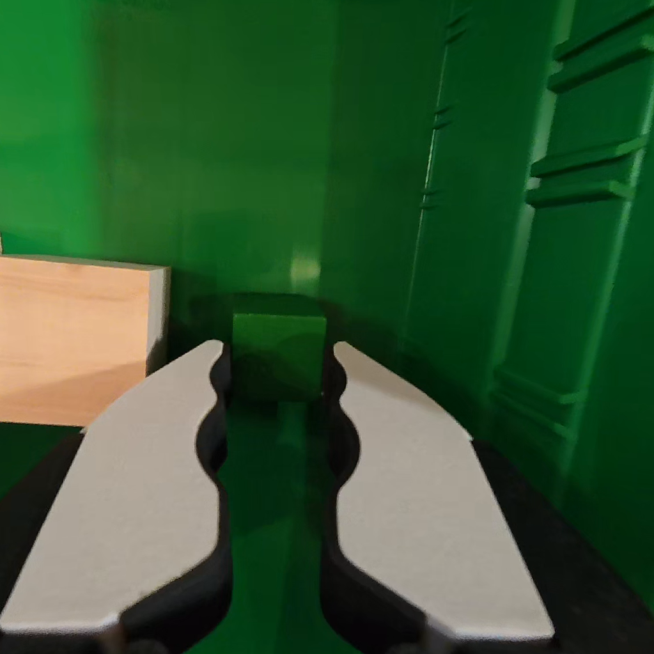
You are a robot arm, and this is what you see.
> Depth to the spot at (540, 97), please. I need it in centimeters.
Approx. 12.4 cm
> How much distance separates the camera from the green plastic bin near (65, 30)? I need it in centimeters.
Approx. 14.2 cm
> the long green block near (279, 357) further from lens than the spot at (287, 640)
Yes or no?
No
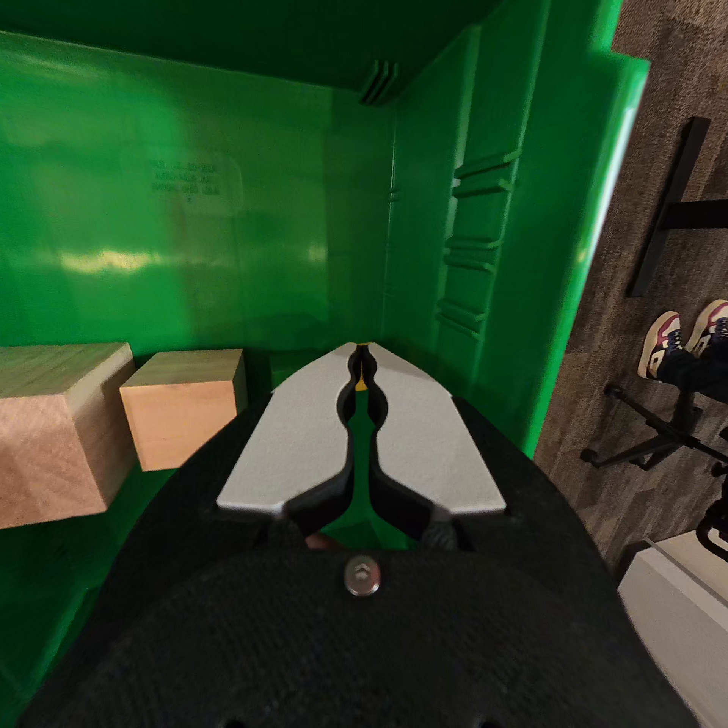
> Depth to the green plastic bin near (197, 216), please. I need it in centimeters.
Approx. 13.1 cm
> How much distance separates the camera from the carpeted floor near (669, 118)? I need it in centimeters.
Approx. 96.1 cm
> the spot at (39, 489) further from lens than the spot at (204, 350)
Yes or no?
No
